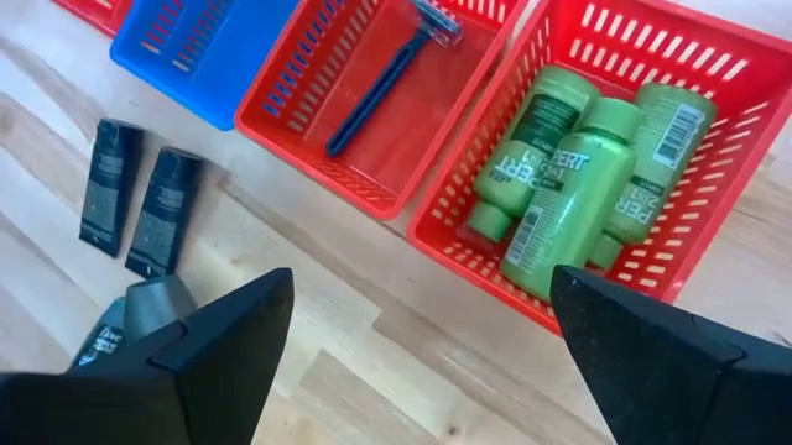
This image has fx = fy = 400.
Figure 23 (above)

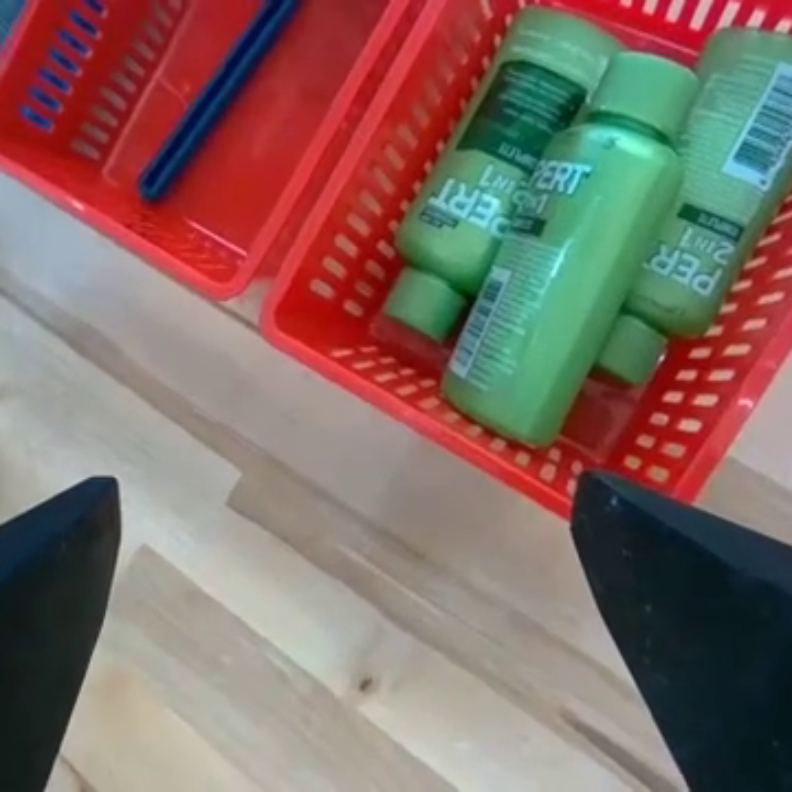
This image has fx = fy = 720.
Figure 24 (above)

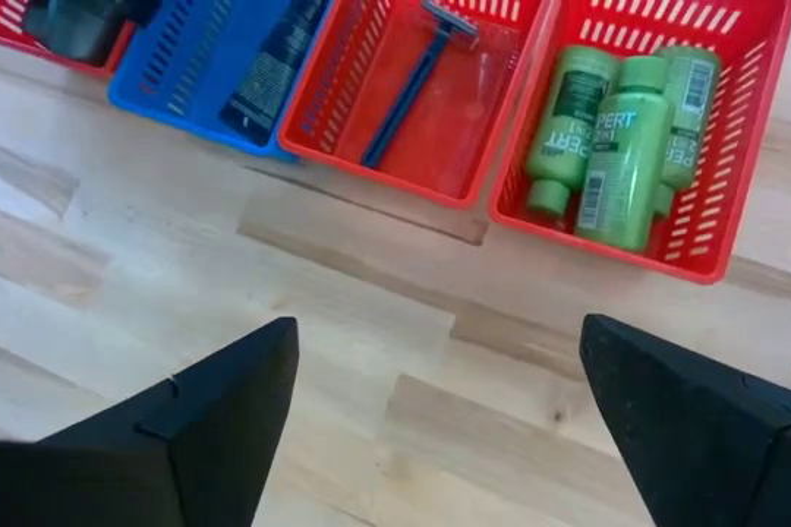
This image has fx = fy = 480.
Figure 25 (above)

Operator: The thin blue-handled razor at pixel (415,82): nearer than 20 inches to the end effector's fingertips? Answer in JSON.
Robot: {"estimate": true}
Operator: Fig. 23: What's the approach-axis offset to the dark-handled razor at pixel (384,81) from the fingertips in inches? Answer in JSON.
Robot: {"estimate_in": 7.0}
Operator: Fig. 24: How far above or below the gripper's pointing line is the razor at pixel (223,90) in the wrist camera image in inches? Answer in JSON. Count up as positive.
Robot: {"up_in": 2.7}
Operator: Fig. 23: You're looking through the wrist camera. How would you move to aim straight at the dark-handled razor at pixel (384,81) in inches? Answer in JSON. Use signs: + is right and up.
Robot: {"right_in": -0.7, "up_in": 2.0}
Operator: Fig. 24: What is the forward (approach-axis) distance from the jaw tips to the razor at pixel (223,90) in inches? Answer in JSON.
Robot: {"estimate_in": 7.0}
